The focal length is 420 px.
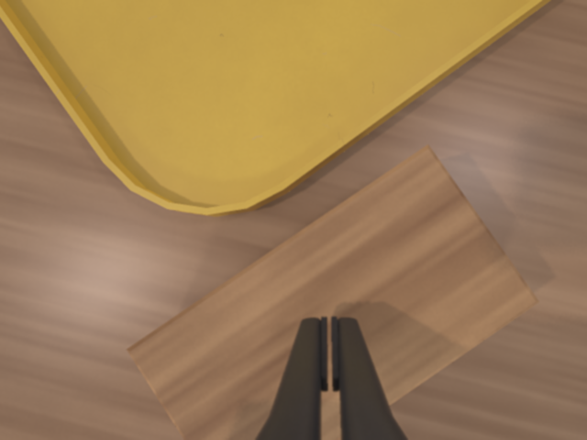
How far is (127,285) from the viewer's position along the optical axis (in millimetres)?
155

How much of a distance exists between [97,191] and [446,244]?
0.406 ft

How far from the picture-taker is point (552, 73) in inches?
5.83

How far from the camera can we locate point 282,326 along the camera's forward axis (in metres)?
0.112

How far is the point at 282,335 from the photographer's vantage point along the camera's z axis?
4.42 inches

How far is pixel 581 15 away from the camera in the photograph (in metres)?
0.148

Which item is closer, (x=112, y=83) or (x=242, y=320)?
(x=242, y=320)

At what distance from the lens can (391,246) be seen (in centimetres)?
11.1

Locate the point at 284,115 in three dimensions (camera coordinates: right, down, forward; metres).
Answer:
(-0.003, -0.038, 0.151)

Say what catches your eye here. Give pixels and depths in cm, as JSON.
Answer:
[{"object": "block", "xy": [340, 266], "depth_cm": 11.2}]

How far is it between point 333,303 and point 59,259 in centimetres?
10.7

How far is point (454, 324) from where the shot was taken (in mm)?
109

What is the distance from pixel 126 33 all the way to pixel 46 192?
0.216 feet

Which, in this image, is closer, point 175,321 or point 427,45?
point 175,321

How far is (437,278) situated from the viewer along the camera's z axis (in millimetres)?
110

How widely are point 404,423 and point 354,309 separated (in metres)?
0.063

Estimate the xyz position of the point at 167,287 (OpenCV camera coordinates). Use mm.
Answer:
(-46, 25, 154)
